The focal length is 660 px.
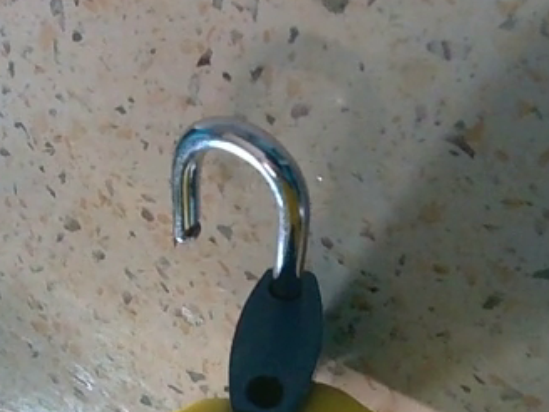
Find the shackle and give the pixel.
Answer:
(243,176)

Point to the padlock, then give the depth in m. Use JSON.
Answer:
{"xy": [275, 342], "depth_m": 0.087}

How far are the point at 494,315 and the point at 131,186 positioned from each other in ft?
0.208

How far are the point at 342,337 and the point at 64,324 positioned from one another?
0.221 ft

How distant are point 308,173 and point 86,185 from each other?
1.86 inches

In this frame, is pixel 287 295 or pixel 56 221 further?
pixel 56 221

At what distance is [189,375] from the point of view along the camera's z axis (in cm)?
12.6

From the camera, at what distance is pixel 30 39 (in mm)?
114

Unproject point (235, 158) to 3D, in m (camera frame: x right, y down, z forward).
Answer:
(-0.006, -0.007, 0.102)

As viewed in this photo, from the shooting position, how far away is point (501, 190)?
0.083 meters

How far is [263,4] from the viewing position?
3.52 inches

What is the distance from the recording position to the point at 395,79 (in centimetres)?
8.4

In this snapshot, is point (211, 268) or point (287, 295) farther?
point (211, 268)

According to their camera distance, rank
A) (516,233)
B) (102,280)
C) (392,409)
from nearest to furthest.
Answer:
(516,233) → (392,409) → (102,280)

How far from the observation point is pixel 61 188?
4.92 inches

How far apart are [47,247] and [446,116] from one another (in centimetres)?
8.7

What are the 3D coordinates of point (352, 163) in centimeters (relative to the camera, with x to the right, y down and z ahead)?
(1.1, -0.6, 9.2)

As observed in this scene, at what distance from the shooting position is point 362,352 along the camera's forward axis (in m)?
0.103

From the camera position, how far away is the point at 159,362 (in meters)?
0.129
